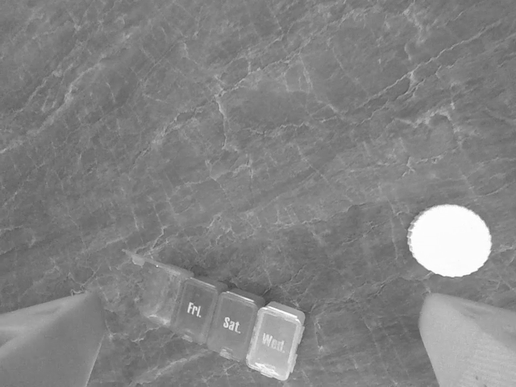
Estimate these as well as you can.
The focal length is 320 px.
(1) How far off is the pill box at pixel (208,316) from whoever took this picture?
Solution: 20.9 cm
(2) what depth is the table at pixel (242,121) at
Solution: 24.0 cm
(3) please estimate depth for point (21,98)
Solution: 31.4 cm
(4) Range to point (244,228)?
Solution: 23.1 cm
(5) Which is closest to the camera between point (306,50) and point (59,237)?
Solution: point (306,50)
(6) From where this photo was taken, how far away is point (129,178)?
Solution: 26.6 cm
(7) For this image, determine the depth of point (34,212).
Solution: 29.5 cm
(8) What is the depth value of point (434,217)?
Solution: 18.1 cm
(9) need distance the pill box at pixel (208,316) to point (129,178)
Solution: 13.4 cm
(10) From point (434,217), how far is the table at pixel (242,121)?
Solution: 14.6 cm
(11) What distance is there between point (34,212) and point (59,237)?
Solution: 4.0 cm
